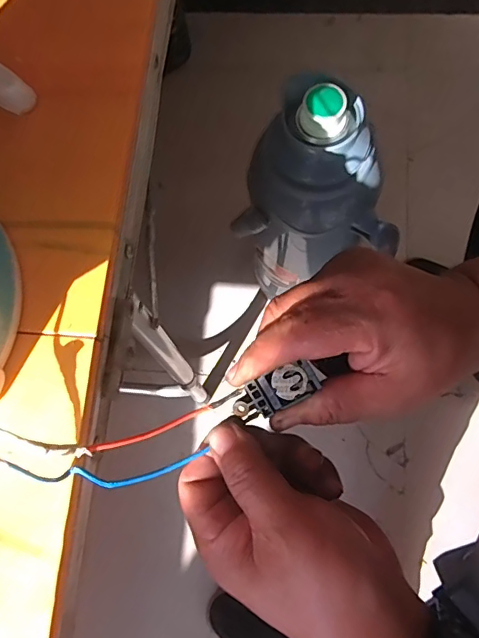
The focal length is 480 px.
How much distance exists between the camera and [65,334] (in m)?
0.25

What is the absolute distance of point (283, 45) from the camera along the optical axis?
0.96 meters

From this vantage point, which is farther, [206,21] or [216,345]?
[206,21]

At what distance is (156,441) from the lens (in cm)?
77.7

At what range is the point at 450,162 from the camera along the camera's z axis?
990 millimetres

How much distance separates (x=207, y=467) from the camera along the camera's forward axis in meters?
0.24

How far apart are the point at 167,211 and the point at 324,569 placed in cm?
72.0

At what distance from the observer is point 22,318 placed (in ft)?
0.84

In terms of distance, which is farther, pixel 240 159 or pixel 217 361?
pixel 240 159

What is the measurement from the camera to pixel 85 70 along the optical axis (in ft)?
0.99

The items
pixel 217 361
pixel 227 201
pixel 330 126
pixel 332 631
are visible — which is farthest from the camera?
pixel 227 201

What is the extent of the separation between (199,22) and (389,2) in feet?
1.24

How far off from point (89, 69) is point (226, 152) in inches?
25.34

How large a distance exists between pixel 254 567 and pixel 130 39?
0.31m

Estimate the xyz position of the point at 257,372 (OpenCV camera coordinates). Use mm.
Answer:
(9, 26, 234)

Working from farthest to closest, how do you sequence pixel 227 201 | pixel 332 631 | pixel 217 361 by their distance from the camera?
pixel 227 201 → pixel 217 361 → pixel 332 631

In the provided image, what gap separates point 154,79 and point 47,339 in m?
0.20

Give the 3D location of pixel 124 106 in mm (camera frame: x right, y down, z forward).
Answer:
(-69, -126, 295)

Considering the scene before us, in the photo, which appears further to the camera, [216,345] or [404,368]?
[216,345]

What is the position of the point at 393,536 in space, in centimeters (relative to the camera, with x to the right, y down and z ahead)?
(23.4, 33.0, 69.7)

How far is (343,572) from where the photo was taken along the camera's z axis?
0.20m

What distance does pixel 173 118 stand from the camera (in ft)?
2.97

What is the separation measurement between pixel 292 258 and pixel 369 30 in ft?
1.75
